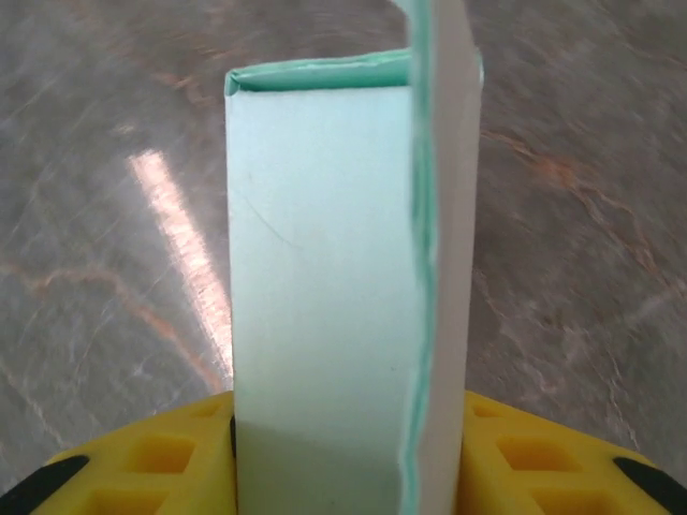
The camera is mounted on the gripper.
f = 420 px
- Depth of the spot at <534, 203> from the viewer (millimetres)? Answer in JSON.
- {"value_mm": 160}
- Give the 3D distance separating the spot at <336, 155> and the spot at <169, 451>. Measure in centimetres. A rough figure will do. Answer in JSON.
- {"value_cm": 6}
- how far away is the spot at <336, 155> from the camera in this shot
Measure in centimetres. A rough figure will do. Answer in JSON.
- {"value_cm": 6}
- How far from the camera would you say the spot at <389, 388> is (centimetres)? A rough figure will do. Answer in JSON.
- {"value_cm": 7}
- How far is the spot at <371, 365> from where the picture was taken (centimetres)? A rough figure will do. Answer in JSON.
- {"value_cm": 7}
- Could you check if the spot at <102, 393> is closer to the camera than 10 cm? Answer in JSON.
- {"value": false}
